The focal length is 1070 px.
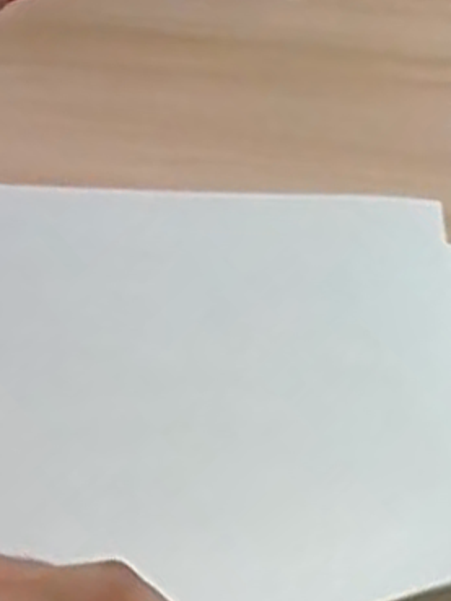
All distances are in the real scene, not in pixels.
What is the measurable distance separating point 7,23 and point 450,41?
1.564ft

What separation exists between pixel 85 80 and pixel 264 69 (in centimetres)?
18.1

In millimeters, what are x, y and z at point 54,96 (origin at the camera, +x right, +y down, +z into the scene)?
(-168, -200, 1039)

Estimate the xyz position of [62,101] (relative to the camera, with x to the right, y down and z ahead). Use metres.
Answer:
(-0.159, -0.194, 1.032)

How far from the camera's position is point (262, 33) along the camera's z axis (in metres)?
1.116

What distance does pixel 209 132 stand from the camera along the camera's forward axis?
1012mm

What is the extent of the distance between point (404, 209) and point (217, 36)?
0.538 metres

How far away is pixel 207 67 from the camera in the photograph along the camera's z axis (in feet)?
3.532

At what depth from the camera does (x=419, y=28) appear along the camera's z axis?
1.095 metres

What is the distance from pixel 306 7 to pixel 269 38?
0.076m

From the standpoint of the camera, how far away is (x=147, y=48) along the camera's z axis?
3.604 ft

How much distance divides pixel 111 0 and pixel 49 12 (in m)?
0.069

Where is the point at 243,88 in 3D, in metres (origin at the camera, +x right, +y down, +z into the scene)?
(0.018, -0.211, 1.050)

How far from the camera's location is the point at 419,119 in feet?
3.277

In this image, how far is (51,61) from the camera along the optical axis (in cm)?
108.6

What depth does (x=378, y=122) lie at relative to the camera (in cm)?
100.5

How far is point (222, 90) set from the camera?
1.048m
